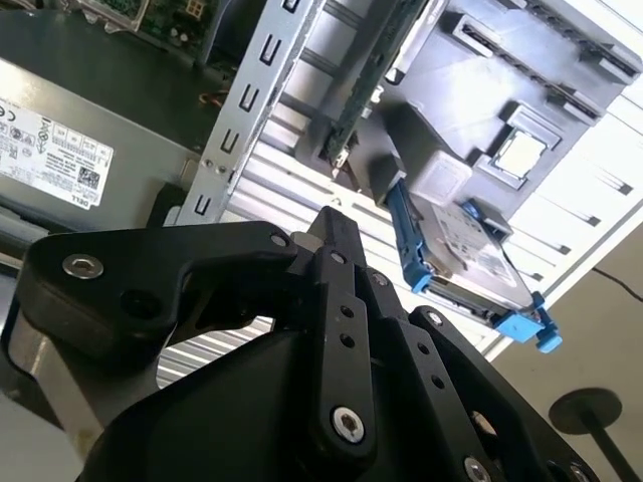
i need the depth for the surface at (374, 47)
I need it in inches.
Maybe 11.6 in.

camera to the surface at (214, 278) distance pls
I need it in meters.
The depth is 0.095 m.

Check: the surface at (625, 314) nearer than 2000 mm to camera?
yes

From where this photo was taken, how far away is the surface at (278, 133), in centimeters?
Maybe 35.5 cm.

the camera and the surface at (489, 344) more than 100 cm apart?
no

